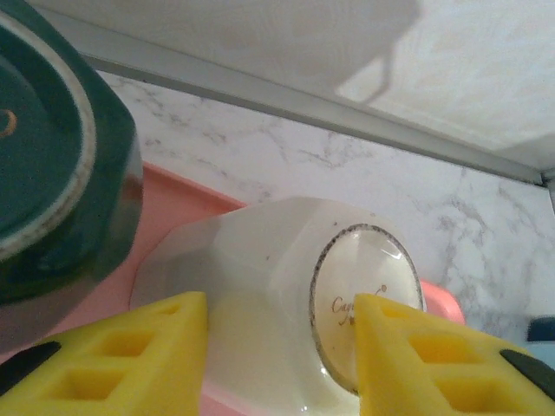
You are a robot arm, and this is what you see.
> How long would a straight line from the surface at (x=210, y=72) to the dark teal mug at (x=52, y=156) be? I need it in millimetres. No need to be exact.
Around 190 mm
> Judging from the image, how far is the white mug at (x=261, y=286) from the surface at (x=396, y=77)? I need it in millimetres. No need to be exact.
Around 242 mm
> Report the depth value at the white mug at (x=261, y=286). I need it in millimetres. No need to be exact.
Around 85 mm
> Hey, which is nearer the camera, the surface at (x=301, y=133) or the dark teal mug at (x=52, y=156)?
The dark teal mug at (x=52, y=156)
> Is the surface at (x=452, y=197) more distant from the camera than 880 mm? Return a boolean.
False
> Which is farther out, the surface at (x=182, y=172) or the surface at (x=210, y=72)?
The surface at (x=210, y=72)
> Is the surface at (x=160, y=269) less than 210 mm from the camera? Return a boolean.
True
